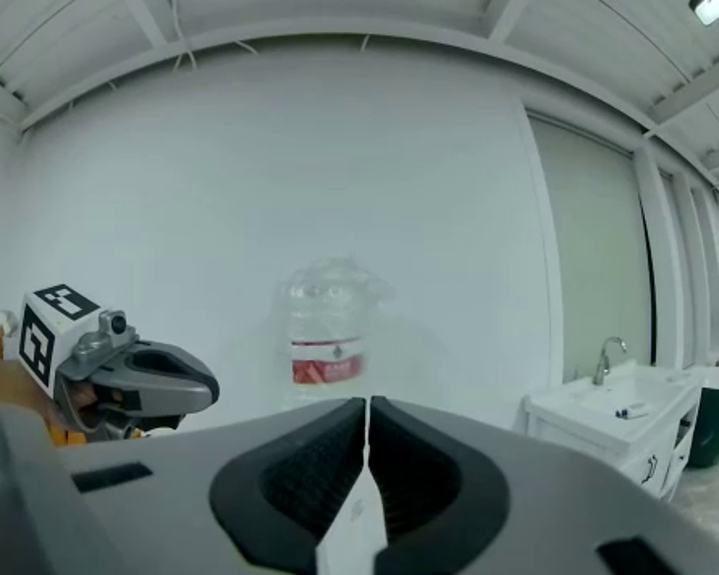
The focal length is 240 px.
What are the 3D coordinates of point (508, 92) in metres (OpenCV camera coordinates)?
(0.935, -1.249, 1.131)

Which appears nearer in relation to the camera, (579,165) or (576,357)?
(576,357)

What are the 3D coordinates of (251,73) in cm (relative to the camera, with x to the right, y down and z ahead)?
(-63.5, -119.6, 104.6)

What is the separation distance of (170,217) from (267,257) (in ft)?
1.761

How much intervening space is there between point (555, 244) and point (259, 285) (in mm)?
1441

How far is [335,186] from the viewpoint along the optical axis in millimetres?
999

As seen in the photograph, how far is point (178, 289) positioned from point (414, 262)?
3.325ft

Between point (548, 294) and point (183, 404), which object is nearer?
point (183, 404)

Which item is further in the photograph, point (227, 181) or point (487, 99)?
point (487, 99)

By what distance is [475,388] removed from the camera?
0.953 meters

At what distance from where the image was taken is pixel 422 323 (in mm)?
966

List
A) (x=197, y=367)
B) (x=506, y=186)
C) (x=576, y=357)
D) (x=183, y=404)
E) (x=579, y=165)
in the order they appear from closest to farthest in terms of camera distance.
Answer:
(x=183, y=404), (x=197, y=367), (x=506, y=186), (x=576, y=357), (x=579, y=165)

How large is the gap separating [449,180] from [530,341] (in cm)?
86.0

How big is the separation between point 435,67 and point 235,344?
6.021ft

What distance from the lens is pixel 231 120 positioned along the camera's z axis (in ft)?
3.317

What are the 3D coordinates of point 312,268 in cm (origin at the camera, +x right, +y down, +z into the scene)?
(-12.0, -4.7, 62.0)

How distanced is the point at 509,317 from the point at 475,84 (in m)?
1.388

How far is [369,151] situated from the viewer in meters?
1.025

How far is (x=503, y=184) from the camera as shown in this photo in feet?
3.454

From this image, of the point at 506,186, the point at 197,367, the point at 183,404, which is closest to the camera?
the point at 183,404

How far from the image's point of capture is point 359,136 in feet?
3.379

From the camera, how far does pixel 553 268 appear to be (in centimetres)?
102.8

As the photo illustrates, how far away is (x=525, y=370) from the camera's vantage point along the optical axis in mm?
973
